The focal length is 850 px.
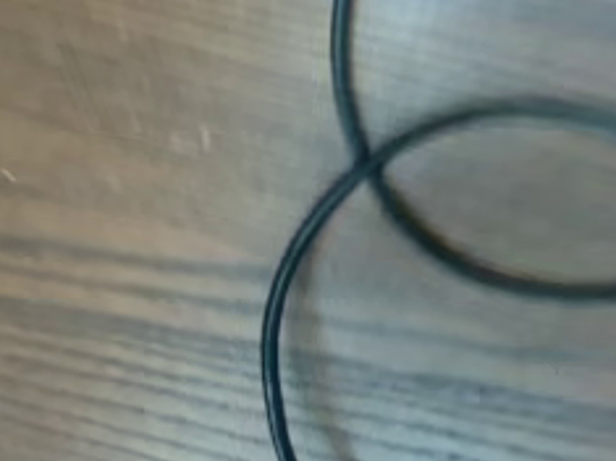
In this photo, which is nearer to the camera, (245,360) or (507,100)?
(507,100)

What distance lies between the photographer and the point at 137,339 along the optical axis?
26.8cm

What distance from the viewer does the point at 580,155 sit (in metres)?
0.222

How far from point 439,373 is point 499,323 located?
23mm

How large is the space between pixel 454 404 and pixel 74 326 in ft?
0.401

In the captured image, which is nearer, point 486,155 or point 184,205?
point 486,155

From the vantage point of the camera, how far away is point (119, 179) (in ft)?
0.841

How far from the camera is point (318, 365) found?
253 mm

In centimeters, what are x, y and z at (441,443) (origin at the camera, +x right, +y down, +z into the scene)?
(3.8, 6.2, 24.9)

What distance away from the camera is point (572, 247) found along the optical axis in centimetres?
22.8

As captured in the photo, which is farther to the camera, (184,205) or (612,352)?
(184,205)

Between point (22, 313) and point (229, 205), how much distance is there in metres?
0.085

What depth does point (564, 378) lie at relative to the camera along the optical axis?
236mm

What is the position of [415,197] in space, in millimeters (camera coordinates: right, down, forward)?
(28, -9, 235)

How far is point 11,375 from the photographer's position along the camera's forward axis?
28.3 centimetres

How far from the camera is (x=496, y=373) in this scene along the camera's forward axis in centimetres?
24.1

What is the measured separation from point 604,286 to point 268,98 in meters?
0.102

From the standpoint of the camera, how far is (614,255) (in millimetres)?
226

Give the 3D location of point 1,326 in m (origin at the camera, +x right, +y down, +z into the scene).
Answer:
(-0.105, 0.033, 0.280)

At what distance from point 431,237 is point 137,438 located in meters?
0.119

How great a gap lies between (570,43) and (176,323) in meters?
0.136
